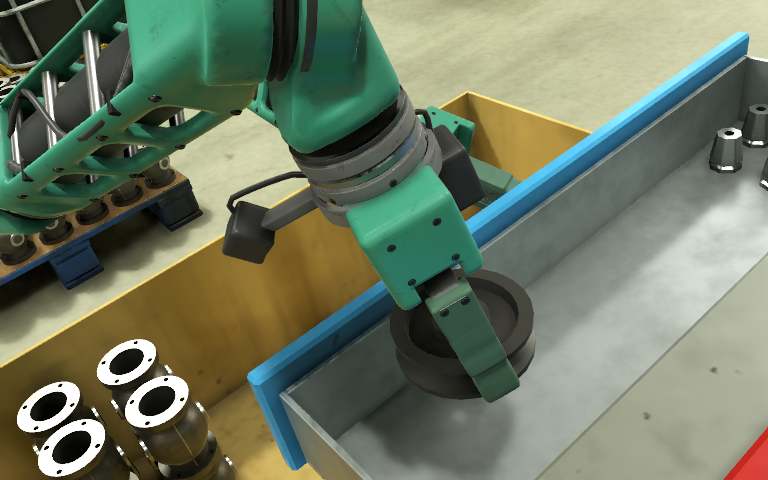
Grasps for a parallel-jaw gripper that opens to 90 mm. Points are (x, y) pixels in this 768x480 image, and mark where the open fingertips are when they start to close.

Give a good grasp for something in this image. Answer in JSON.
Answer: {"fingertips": [[709, 176], [747, 144]]}

